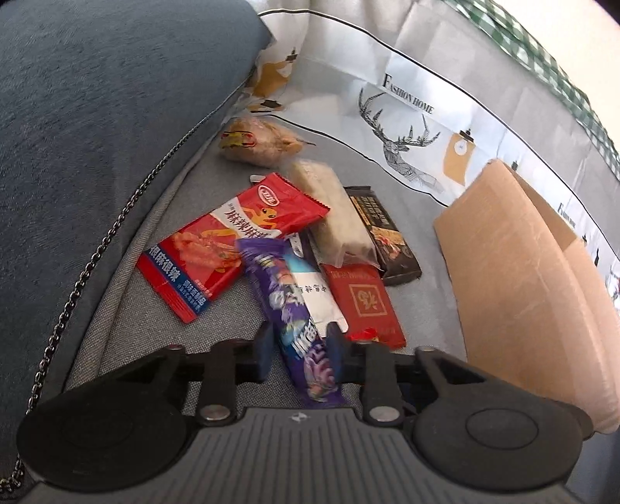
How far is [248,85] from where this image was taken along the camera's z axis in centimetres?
39.7

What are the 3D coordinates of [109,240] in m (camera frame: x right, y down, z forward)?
(-0.105, -0.010, 0.133)

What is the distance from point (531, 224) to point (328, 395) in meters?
0.235

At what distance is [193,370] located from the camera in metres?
0.086

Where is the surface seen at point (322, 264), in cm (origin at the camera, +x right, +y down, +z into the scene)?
(1.7, 0.4, 22.7)

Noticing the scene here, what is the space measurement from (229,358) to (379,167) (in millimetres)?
359

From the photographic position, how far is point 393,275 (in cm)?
24.7

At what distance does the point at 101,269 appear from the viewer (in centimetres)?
13.2

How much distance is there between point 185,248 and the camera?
18.3cm

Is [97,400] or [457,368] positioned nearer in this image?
[97,400]

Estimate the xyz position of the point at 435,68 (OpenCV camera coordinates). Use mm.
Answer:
(262, -371, 426)

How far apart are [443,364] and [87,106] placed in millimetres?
157

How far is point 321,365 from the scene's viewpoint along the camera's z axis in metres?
0.136

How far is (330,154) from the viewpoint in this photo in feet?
1.122

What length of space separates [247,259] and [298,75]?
405 millimetres

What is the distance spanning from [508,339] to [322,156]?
28.3cm

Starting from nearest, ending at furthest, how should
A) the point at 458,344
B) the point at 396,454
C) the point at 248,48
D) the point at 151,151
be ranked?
the point at 396,454, the point at 151,151, the point at 458,344, the point at 248,48

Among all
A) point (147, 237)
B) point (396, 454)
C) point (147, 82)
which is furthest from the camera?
point (147, 237)

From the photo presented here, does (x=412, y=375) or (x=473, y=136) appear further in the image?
(x=473, y=136)

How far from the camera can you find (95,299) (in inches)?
5.18

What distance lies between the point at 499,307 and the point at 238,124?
29.9cm

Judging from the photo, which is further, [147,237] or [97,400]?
[147,237]

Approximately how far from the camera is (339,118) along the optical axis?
0.437 meters
